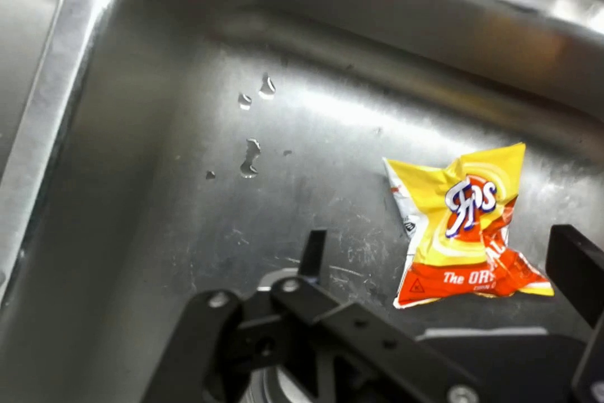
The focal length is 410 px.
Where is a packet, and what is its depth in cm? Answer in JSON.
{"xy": [456, 200], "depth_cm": 31.9}
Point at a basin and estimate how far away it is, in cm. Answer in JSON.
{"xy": [152, 216], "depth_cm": 33.5}
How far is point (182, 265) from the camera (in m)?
0.338
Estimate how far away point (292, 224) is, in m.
0.336
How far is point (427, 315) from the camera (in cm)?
33.2
